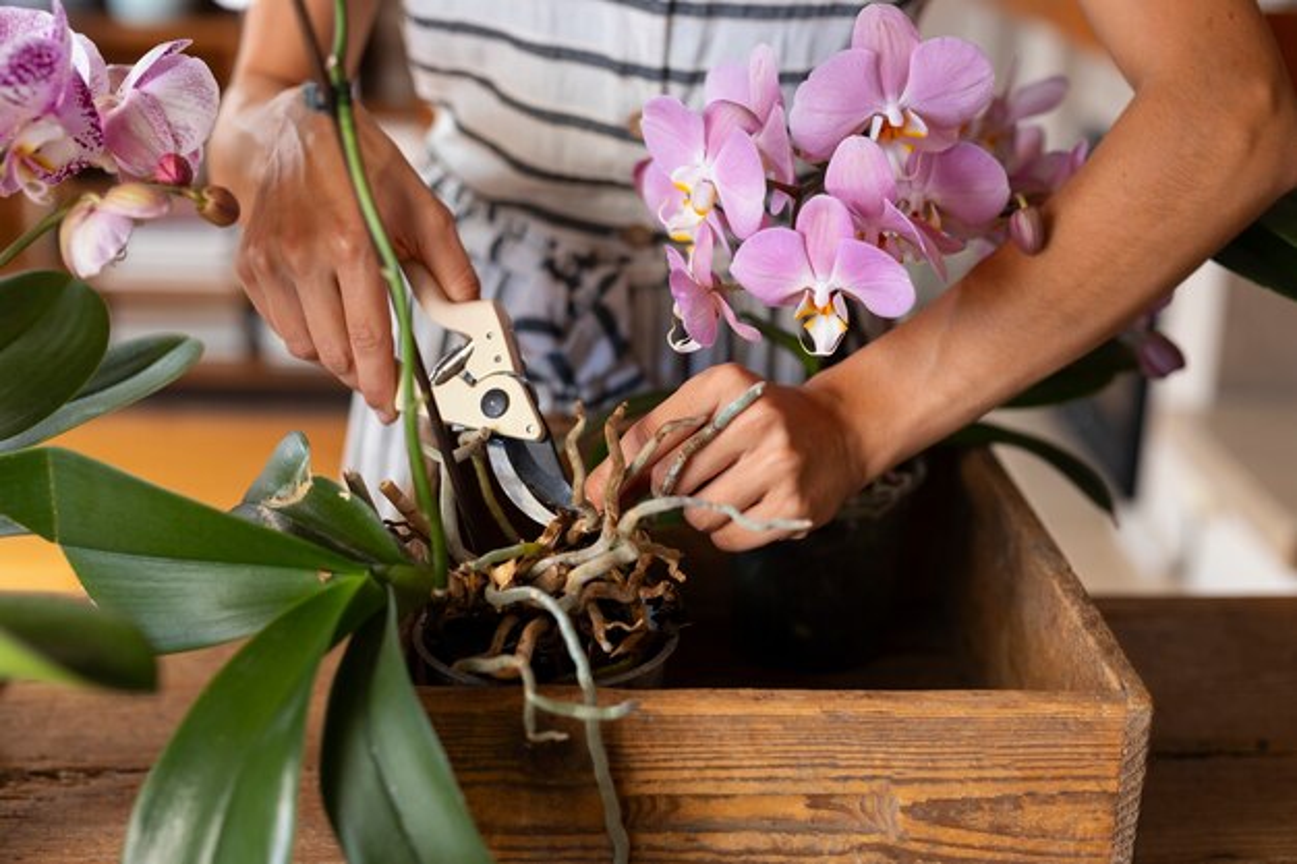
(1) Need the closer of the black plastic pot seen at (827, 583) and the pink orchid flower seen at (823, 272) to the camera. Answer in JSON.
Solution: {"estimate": "pink orchid flower"}
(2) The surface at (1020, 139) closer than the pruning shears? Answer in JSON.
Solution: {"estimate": false}
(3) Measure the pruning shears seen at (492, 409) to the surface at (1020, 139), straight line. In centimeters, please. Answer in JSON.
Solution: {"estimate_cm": 37.8}
